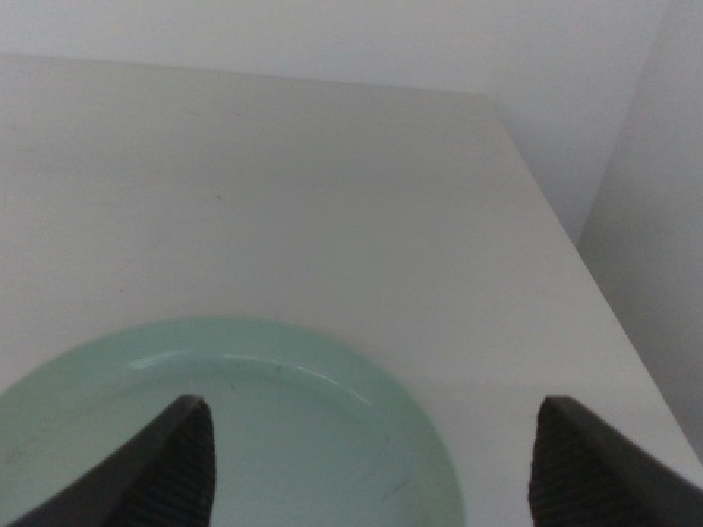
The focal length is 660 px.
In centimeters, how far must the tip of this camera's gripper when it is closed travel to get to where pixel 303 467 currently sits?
15.1

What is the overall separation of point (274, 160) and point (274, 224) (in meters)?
0.087

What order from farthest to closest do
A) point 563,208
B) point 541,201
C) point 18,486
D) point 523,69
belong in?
point 563,208 > point 523,69 > point 541,201 > point 18,486

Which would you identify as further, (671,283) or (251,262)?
(671,283)

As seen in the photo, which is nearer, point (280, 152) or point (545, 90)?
point (280, 152)

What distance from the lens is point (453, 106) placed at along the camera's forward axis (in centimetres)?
60.0

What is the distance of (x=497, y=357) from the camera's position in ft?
1.092

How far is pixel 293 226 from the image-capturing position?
16.21 inches

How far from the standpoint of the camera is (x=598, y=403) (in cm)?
31.3

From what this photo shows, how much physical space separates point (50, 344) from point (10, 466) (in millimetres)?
71

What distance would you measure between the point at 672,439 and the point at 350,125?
343 millimetres

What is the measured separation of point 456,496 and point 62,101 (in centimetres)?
42.7

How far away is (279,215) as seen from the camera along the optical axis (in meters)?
0.419

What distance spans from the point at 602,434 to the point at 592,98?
0.616 m

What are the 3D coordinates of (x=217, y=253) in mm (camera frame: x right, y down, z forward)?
(-77, -5, 378)

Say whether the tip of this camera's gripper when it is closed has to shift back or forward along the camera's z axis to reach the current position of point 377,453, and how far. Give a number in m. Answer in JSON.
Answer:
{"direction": "forward", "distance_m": 0.150}

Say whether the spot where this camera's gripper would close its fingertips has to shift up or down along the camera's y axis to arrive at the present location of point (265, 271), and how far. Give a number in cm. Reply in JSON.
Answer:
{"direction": "up", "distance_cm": 2.7}

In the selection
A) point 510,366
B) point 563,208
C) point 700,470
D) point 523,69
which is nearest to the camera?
point 700,470

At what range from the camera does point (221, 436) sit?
0.267 m

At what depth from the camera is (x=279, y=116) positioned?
0.540 m

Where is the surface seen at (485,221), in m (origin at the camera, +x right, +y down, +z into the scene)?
(0.090, -0.028, 0.445)

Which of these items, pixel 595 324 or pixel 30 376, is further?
pixel 595 324

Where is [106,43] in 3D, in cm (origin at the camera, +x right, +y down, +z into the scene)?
(-21.6, -19.4, 58.4)

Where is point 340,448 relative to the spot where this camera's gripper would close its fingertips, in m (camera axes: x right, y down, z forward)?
(-0.010, 0.044, 0.151)

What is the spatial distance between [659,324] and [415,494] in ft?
1.348

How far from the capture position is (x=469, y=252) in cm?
41.1

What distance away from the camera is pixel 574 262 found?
41.5 centimetres
